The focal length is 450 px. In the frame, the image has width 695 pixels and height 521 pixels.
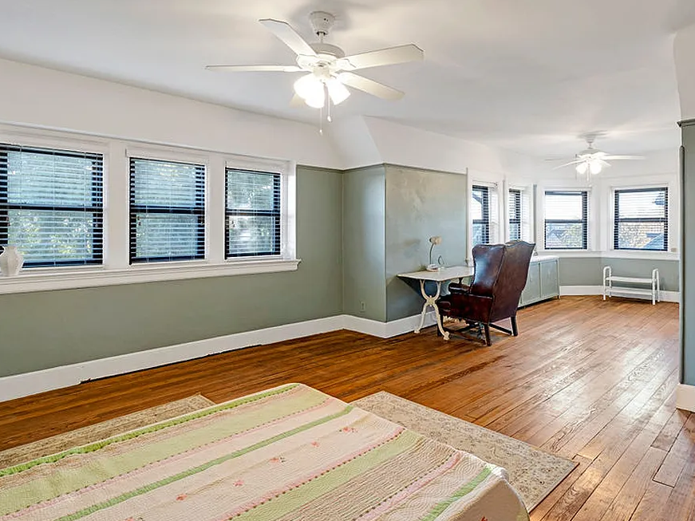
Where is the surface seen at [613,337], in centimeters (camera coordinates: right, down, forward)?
(325, 94, 529)

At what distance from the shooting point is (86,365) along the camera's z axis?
4130 mm

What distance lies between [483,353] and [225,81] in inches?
145

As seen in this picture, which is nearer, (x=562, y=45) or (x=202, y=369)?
(x=562, y=45)

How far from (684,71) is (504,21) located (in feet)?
4.39

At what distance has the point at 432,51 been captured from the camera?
10.6 feet

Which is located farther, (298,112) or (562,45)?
(298,112)

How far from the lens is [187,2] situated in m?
2.61

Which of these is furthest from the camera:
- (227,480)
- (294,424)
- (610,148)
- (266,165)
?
(610,148)

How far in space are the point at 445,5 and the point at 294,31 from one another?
37.7 inches

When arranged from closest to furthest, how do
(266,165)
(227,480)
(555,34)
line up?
(227,480) < (555,34) < (266,165)

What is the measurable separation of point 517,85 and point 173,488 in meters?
4.04

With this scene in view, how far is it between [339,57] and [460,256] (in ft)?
14.9

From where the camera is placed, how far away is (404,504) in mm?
1326

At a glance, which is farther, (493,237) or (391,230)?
(493,237)

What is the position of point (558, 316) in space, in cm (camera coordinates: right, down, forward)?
(322, 85, 662)

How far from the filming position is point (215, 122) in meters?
4.78

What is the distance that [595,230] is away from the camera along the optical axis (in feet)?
27.7

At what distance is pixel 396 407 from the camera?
11.1 ft

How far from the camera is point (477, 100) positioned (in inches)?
175

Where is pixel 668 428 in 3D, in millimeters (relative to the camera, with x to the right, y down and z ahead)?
(2188, 1141, 2935)

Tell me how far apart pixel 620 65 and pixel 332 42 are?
7.62ft

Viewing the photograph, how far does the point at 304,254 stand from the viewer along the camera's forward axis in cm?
570
